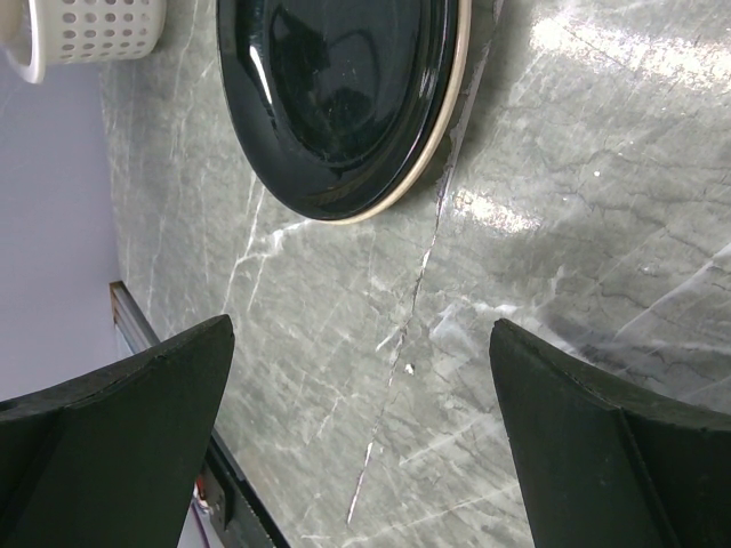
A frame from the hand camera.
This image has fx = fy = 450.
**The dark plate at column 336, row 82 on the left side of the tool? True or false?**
true

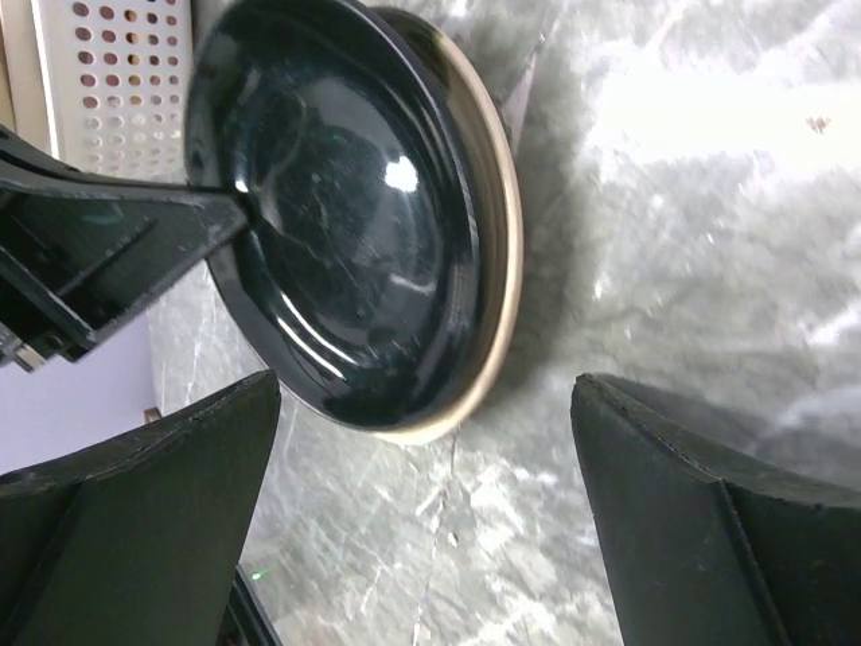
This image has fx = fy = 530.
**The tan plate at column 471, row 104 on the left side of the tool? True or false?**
false

